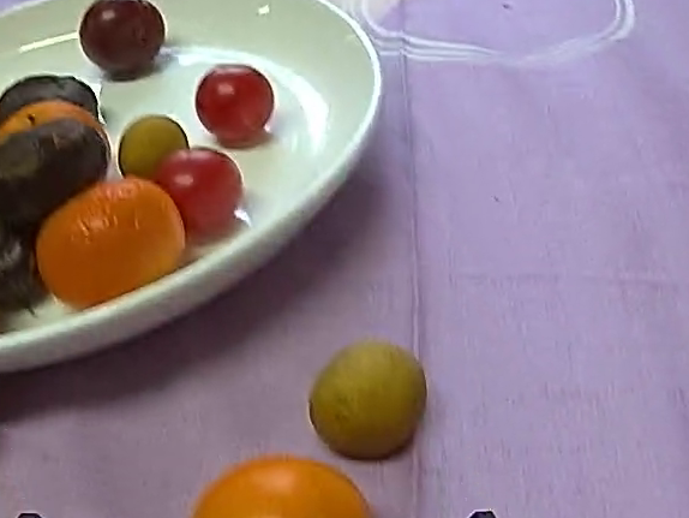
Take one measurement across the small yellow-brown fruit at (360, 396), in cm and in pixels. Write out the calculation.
Physical size ≈ 2.8 cm
Endpoints: (315, 378), (422, 421)
Apparent size = √((422 - 315)² + (421 - 378)²) = 115 px
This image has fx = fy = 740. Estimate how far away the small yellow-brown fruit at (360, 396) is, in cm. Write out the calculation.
Distance = focal length · physical size / apparent size = 740 · 2.8 / 115 = 18.0 cm
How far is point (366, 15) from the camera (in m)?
0.33
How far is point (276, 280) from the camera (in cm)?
22.8
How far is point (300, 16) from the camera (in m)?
0.30
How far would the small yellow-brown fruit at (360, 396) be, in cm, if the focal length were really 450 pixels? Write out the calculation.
Distance = focal length · physical size / apparent size = 450 · 2.8 / 115 = 11.0 cm
